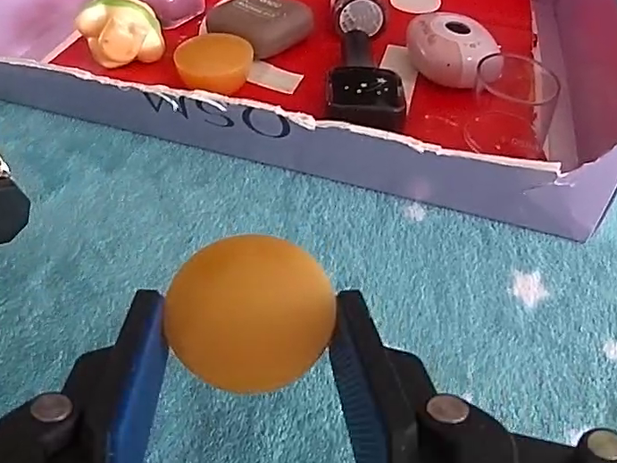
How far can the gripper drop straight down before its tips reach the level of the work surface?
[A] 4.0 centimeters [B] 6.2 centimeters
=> [A]
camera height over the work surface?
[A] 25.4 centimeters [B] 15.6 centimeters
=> [B]
